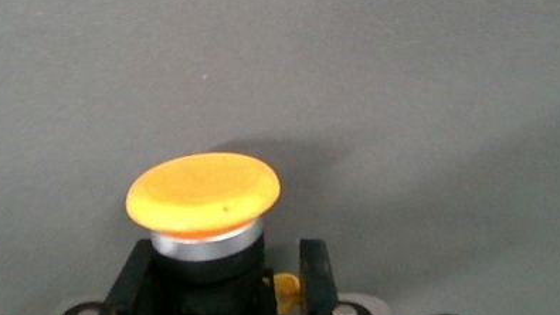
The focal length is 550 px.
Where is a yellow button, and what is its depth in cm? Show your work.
Position in the image: (204, 195)
Opposite edges: (128, 195), (277, 195)
Apparent size = 277 - 128 = 149 px
Real size ≈ 3.8 cm
Distance = focal length × real size / apparent size = 550 × 3.8 / 149 = 14.0 cm
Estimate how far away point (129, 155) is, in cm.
17.6
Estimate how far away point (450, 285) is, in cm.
19.0
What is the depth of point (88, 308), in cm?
11.9
